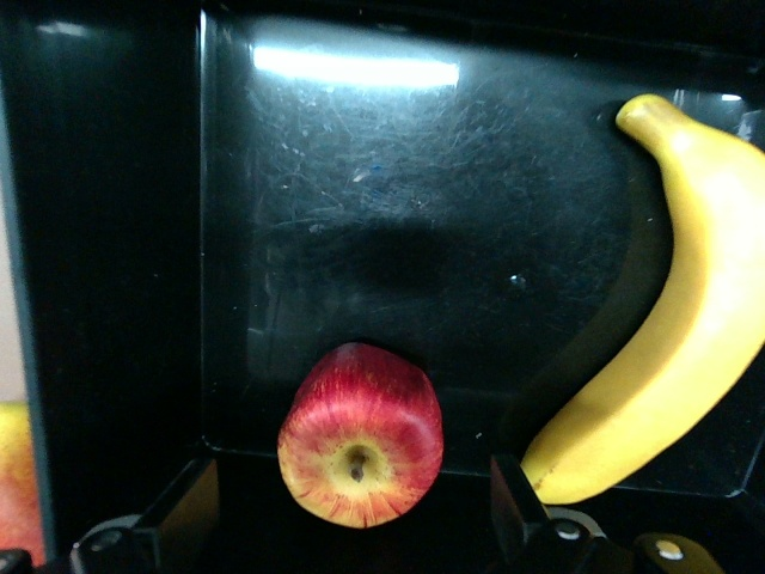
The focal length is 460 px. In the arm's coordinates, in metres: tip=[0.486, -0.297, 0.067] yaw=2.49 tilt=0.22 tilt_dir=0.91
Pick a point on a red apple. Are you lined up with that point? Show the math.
Red apple: at (360, 435)
Spot straight below the gripper: (359, 447)
Offset right in the image ~ 0.001 m
Offset up in the image ~ 0.006 m
Image right, in the arm's axes = (cos(yaw), sin(yaw)) = (cos(2.49), sin(2.49)) = (-0.795, 0.606)
Image up, in the arm's axes = (-sin(yaw), cos(yaw)) = (-0.606, -0.795)
Move = offset right * image right + offset up * image up = 0.001 * (-0.795, 0.606) + 0.006 * (-0.606, -0.795) = (-0.004, -0.004) m
Target = tip + move = (0.486, -0.297) + (-0.004, -0.004) = (0.482, -0.301) m
Length of the move = sqrt((-0.004)**2 + (-0.004)**2) = 0.006 m
Lined up (within 0.02 m)? 0.006 < 0.02, so yes
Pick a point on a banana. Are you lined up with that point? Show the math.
Banana: at (683, 348)
Spot straight below the gripper: (359, 447)
Offset right in the image ~ 0.136 m
Offset up in the image ~ 0.026 m
Image right, in the arm's axes = (cos(yaw), sin(yaw)) = (cos(2.49), sin(2.49)) = (-0.795, 0.606)
Image up, in the arm's axes = (-sin(yaw), cos(yaw)) = (-0.606, -0.795)
Move = offset right * image right + offset up * image up = 0.136 * (-0.795, 0.606) + 0.026 * (-0.606, -0.795) = (-0.124, 0.062) m
Target = tip + move = (0.486, -0.297) + (-0.124, 0.062) = (0.362, -0.235) m
Length of the move = sqrt((-0.124)**2 + 0.062**2) = 0.139 m
Lined up (within 0.02 m)? 0.139 >= 0.02, so no
